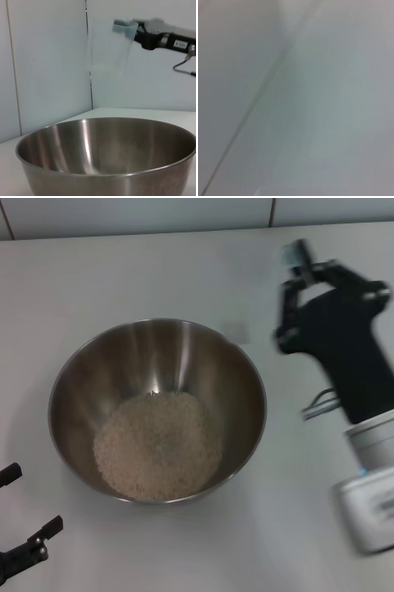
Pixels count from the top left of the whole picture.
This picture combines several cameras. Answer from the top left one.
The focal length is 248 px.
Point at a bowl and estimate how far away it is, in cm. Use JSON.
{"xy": [109, 163], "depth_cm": 38.4}
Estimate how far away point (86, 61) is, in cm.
95.8
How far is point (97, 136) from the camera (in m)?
0.397
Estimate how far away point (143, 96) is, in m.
0.888
